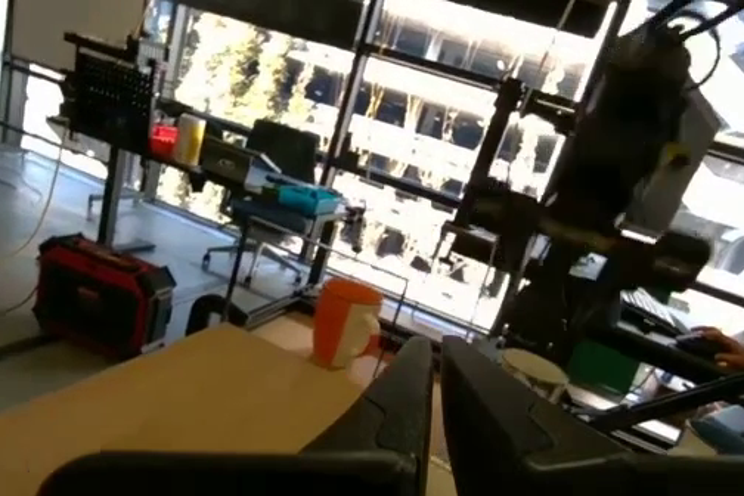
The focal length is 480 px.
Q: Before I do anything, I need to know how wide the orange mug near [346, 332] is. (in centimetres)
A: about 8.8 centimetres
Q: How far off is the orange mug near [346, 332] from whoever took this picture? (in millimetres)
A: about 622 millimetres
